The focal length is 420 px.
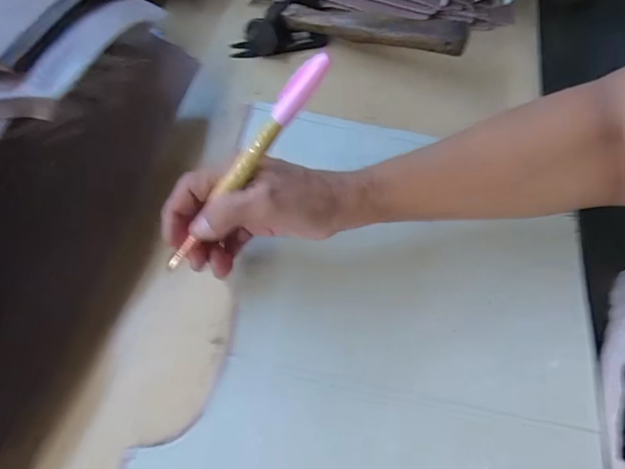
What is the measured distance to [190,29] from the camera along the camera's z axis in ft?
1.446

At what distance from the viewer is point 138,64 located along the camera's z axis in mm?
336

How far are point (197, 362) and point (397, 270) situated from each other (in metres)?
0.156

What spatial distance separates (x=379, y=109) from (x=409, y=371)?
10.21 inches

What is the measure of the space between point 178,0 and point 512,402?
49.4 cm

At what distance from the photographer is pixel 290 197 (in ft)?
0.807

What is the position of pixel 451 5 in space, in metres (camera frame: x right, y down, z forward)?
(0.146, -0.241, 0.446)

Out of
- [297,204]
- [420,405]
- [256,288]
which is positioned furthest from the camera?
[256,288]

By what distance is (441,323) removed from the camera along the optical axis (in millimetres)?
299

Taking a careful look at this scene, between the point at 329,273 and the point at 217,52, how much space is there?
26.9cm

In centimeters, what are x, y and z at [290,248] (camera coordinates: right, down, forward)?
(-1.6, 1.0, 31.2)

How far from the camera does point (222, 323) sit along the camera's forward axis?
299mm

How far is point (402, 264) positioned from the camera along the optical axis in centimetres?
31.7

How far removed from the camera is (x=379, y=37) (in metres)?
0.403

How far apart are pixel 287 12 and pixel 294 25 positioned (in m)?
0.014

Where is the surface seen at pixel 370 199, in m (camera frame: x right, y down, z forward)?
(0.036, -0.022, 0.266)

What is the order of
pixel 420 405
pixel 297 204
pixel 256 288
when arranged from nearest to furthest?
pixel 297 204 < pixel 420 405 < pixel 256 288

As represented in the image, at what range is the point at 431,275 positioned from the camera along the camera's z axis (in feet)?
1.025

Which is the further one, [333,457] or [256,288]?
[256,288]

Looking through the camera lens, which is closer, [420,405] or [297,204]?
[297,204]

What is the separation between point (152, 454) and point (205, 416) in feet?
0.118

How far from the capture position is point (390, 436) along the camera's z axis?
0.265m

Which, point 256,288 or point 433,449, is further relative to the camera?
point 256,288
